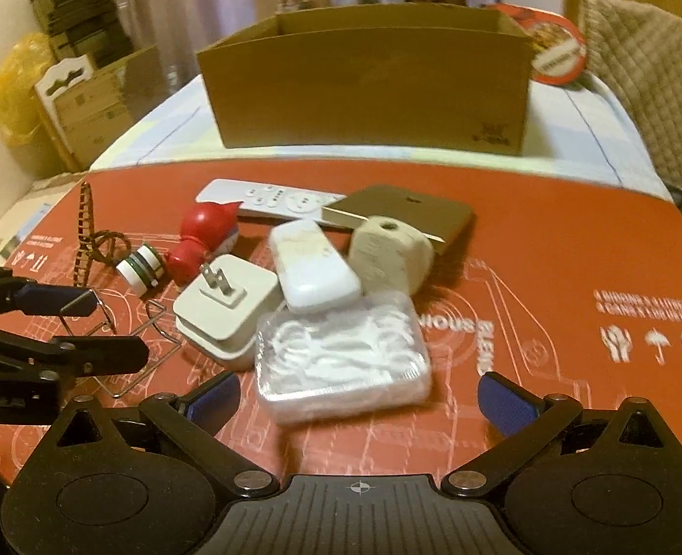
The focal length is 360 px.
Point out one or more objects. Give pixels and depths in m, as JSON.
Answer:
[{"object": "floss-pick box", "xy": [343, 354], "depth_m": 0.177}]

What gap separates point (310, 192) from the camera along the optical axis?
0.296 metres

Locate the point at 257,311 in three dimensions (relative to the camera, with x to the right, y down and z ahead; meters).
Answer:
(-0.047, 0.019, 0.201)

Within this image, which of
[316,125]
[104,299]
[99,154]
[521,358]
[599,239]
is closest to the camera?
[521,358]

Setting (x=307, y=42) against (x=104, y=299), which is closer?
(x=104, y=299)

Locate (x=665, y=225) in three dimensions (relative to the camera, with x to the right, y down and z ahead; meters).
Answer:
(0.301, -0.051, 0.238)

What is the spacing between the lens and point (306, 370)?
0.172m

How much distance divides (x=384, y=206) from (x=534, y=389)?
15.3 cm

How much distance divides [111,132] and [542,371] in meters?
1.392

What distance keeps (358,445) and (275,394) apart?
0.048m

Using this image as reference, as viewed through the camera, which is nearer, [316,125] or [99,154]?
[316,125]

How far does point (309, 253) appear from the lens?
0.701 ft

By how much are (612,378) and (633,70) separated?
0.641 m

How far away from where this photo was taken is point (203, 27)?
1.338m

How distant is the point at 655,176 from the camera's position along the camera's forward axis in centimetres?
28.7

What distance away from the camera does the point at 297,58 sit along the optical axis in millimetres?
298

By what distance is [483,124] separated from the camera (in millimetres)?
306

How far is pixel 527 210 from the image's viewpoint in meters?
0.270
